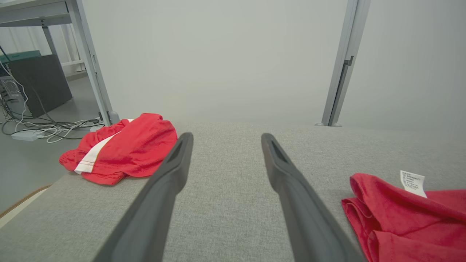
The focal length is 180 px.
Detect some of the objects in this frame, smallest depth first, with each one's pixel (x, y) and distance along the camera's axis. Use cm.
1. red cloth: [137, 147], 29.9 cm
2. black computer case: [43, 76], 137.9 cm

